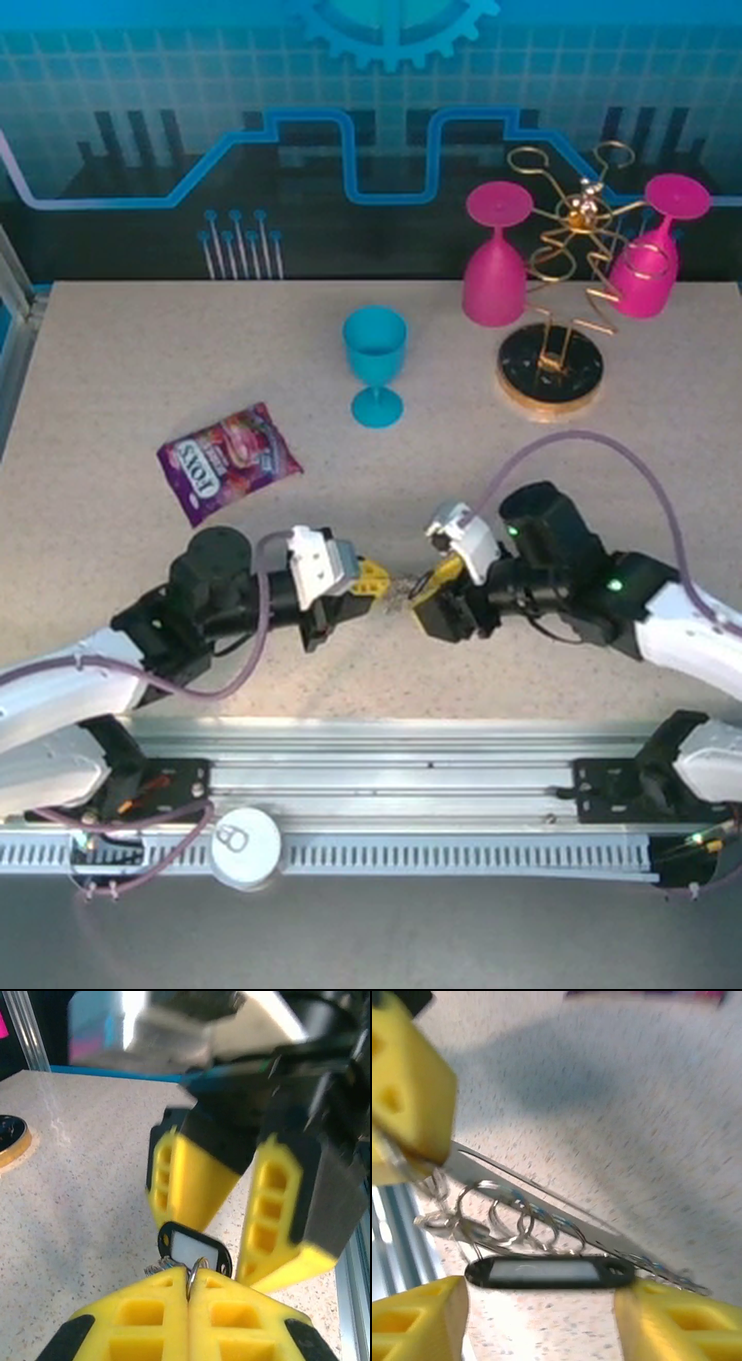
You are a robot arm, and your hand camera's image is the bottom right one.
How far does the tag located at (549, 1272) extend at its longest? Use cm. 4.6
